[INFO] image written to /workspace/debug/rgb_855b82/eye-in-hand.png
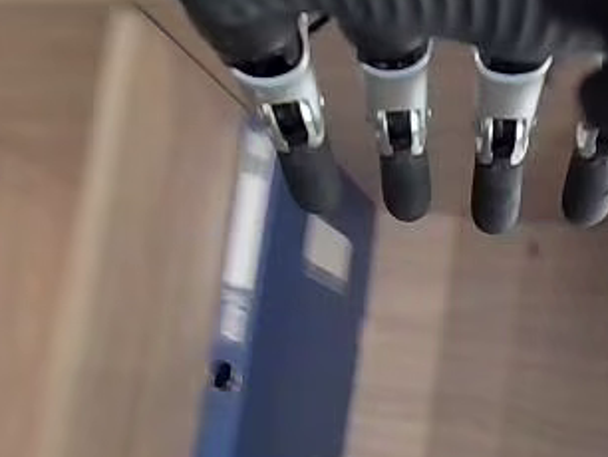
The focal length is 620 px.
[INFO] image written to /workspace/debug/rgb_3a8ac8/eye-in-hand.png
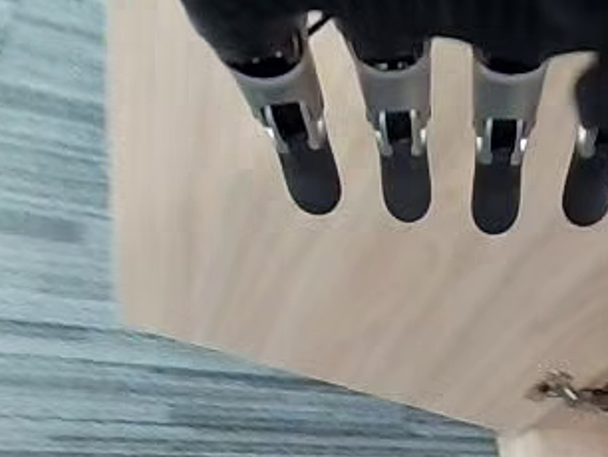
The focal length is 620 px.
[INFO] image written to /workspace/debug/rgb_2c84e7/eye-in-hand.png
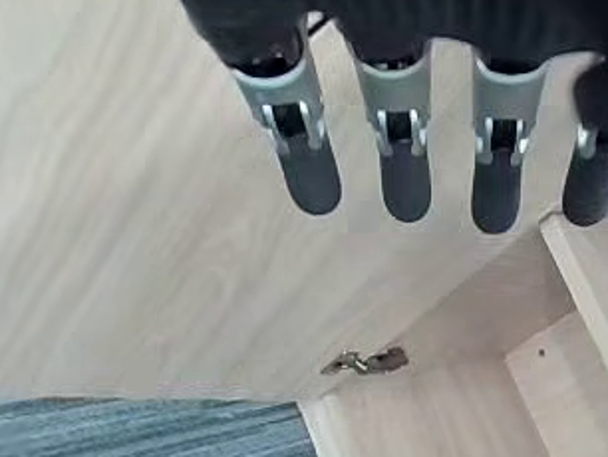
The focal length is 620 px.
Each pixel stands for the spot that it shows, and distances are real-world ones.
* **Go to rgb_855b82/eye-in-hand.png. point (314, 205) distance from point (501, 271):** 18.6 in
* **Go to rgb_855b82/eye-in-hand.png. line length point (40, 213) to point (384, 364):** 15.5 in
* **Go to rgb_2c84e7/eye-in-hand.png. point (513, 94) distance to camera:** 5.7 in
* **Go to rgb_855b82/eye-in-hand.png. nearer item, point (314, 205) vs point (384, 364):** point (314, 205)
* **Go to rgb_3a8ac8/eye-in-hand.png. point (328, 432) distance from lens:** 22.5 in
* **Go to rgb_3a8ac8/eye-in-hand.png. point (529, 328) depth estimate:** 16.7 in
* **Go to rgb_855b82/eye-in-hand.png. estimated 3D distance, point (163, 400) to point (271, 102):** 11.5 in
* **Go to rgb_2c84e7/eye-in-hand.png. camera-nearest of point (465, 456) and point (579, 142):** point (579, 142)
